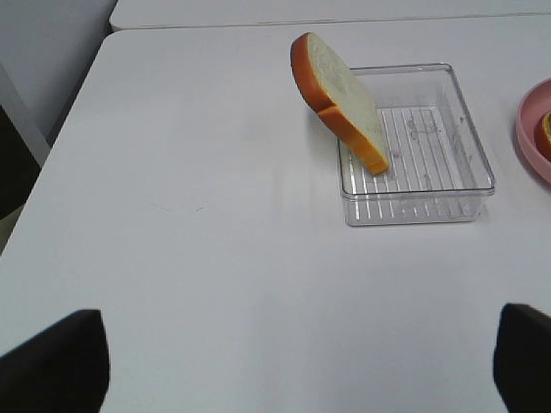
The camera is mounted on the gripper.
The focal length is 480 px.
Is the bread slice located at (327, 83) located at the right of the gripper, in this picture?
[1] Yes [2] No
1
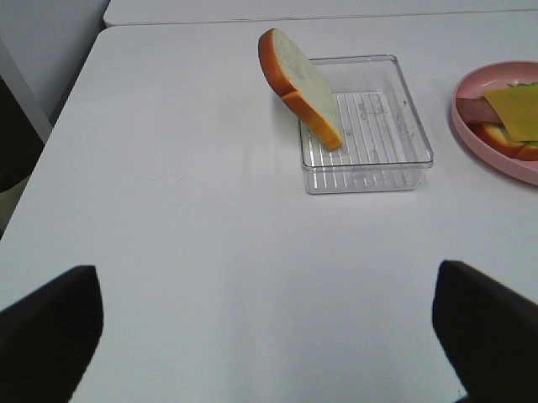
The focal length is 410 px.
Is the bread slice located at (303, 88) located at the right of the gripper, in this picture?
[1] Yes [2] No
1
